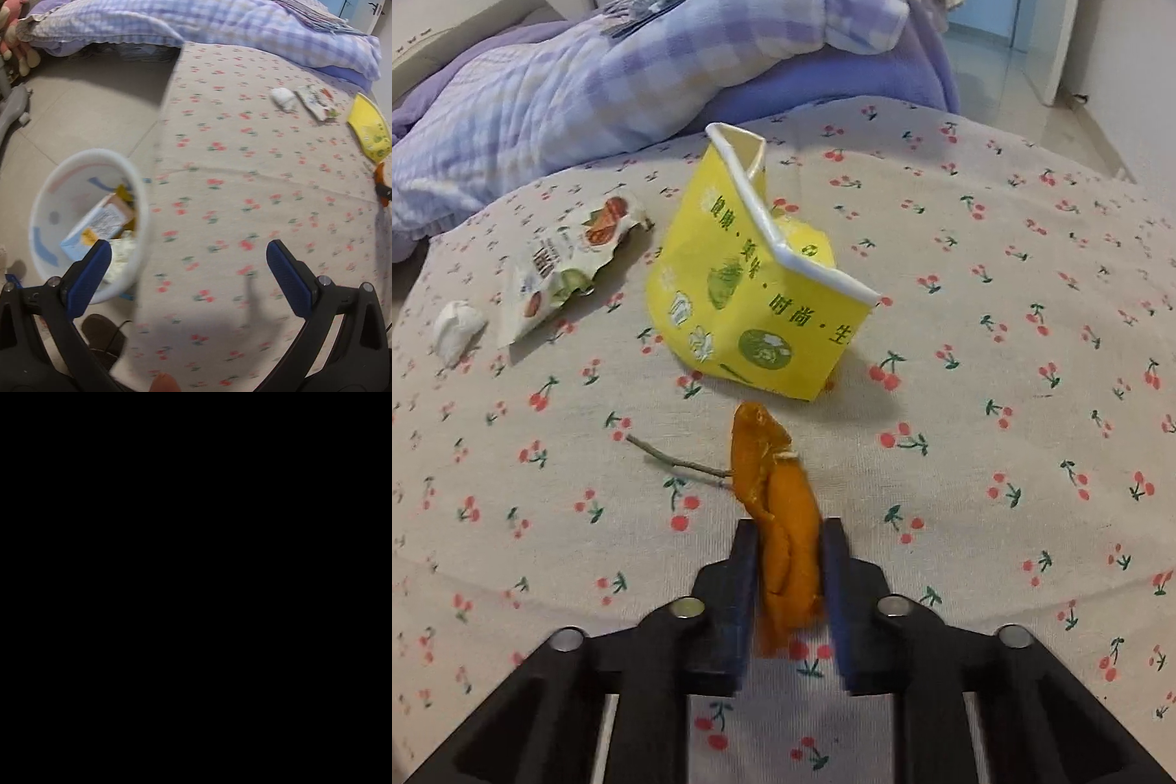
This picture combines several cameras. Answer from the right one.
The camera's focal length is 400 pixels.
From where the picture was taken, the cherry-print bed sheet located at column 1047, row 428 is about 134 mm away.
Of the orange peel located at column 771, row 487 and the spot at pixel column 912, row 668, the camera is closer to the spot at pixel column 912, row 668.
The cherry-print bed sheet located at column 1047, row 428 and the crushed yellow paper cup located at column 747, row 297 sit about 123 mm from each other.
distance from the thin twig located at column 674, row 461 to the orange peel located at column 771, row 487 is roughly 38 mm
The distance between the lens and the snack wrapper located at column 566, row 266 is 169 mm.
